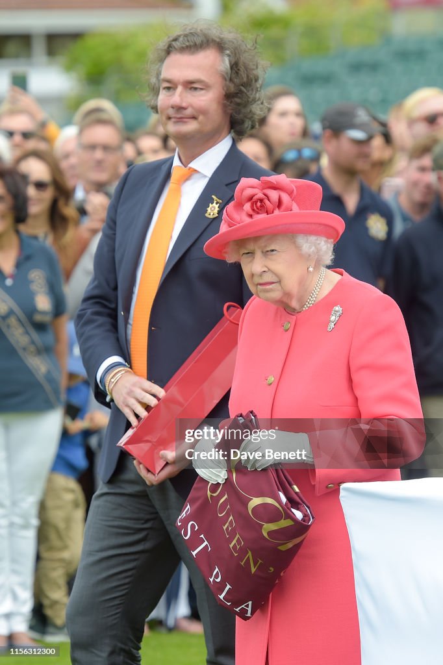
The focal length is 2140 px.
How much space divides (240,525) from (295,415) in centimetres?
40

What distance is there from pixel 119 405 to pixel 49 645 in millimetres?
4424

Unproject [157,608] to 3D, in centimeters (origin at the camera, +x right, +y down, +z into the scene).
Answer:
(-36, 157, 1213)

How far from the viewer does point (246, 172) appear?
7520mm

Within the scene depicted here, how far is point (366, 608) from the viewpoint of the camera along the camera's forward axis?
18.4ft

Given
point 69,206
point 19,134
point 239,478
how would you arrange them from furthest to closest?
point 19,134 → point 69,206 → point 239,478

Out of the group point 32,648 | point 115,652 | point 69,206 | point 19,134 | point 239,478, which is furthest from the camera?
point 19,134

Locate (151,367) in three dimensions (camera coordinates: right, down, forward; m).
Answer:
(-0.24, 0.12, 7.40)

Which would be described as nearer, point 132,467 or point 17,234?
point 132,467

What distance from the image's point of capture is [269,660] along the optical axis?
6.14 metres

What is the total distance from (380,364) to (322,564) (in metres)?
0.65

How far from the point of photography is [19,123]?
1691 centimetres

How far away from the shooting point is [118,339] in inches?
304

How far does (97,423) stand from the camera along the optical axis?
1266cm

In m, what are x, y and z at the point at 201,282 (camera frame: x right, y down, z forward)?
(-0.07, -0.17, 7.27)

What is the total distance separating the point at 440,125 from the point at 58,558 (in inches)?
225

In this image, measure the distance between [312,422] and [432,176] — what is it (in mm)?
8075

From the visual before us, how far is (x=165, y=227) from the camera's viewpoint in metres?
7.51

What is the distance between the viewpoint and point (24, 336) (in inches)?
440

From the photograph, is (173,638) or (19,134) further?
(19,134)

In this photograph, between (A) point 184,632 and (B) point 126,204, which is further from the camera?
(A) point 184,632

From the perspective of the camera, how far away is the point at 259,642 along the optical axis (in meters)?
6.18

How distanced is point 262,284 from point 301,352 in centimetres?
25
